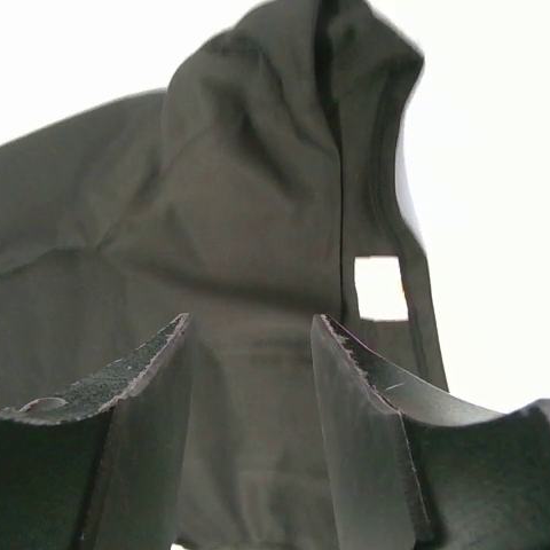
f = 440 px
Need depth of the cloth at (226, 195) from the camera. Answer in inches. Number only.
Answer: 9.9
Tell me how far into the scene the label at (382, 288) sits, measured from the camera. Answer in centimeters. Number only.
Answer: 24.2
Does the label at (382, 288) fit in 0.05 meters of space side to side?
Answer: Yep.
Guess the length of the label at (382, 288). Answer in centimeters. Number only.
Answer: 3.6
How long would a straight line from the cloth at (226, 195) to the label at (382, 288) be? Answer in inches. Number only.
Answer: 4.0
